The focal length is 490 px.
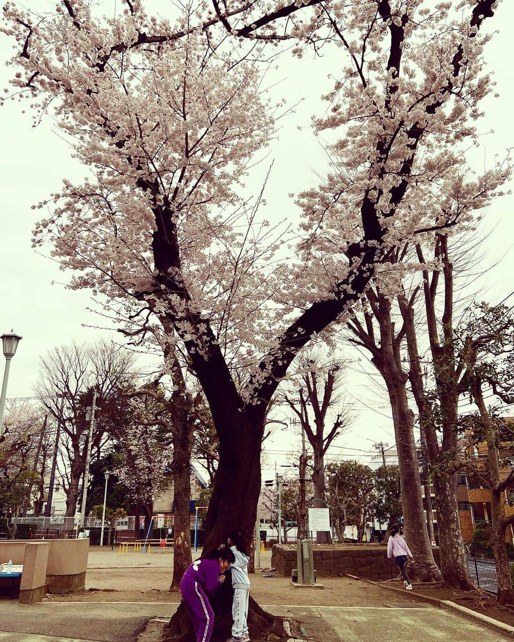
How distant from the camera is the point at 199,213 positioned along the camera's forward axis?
7.40m

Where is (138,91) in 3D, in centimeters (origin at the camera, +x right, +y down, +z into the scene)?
(-167, -325, 689)

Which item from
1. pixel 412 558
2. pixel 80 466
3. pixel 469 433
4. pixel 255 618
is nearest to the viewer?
pixel 255 618

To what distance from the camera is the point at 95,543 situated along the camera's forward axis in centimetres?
3506

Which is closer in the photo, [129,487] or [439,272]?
[439,272]

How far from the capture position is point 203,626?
203 inches

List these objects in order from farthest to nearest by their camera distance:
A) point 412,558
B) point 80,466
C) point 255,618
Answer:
point 80,466
point 412,558
point 255,618

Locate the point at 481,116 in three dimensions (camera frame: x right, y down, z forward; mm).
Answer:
(3160, -2885, 6852)

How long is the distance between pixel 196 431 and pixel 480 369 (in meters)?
11.7

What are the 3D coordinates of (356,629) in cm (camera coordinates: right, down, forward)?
(132, 411, 647)

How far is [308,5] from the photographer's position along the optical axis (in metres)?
6.04

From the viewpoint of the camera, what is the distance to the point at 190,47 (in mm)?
6281

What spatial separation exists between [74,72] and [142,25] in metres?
1.35

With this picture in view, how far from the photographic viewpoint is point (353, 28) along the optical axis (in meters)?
6.43

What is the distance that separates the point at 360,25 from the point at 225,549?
6.83m

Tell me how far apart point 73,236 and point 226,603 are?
17.1ft

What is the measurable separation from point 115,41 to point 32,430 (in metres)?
31.8

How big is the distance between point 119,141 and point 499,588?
9.10 metres

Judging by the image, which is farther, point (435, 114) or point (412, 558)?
point (412, 558)

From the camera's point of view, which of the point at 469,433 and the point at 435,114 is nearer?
the point at 435,114

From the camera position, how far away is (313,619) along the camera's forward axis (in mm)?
7035

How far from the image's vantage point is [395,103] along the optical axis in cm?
649

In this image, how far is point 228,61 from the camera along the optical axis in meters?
6.59
